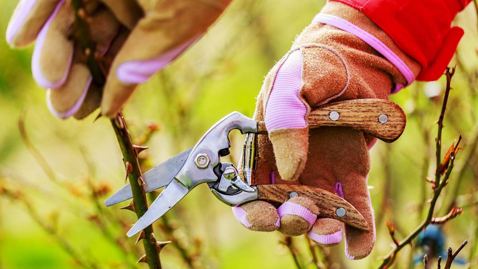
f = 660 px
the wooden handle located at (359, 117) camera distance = 40.1 cm
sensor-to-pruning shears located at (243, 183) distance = 41.0 cm
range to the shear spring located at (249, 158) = 41.1 cm
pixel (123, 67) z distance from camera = 34.6 cm
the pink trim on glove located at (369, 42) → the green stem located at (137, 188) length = 17.3 cm
